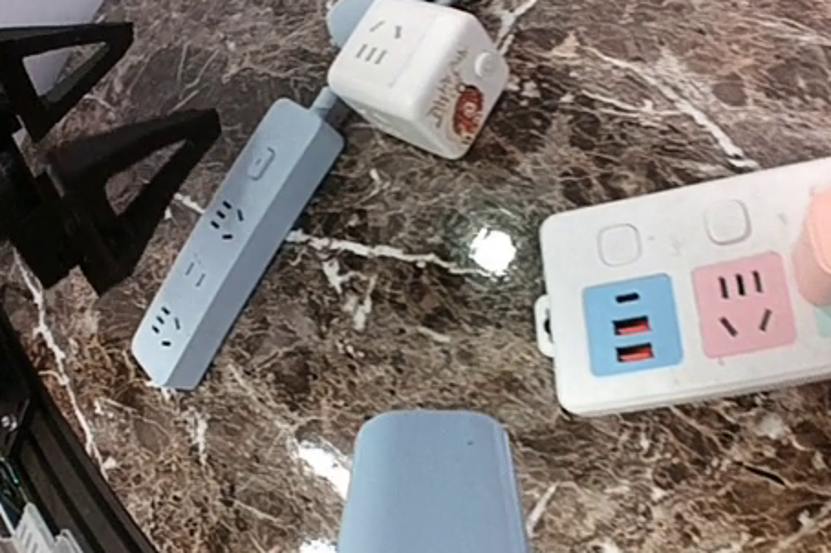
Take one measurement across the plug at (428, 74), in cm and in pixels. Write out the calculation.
Real span ≈ 7.6 cm
Edges: (353, 31), (492, 110)
Span in the image = √((492 - 353)² + (110 - 31)²) = 160 px
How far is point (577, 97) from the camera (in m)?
0.285
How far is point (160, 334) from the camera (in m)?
0.330
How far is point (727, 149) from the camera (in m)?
0.247
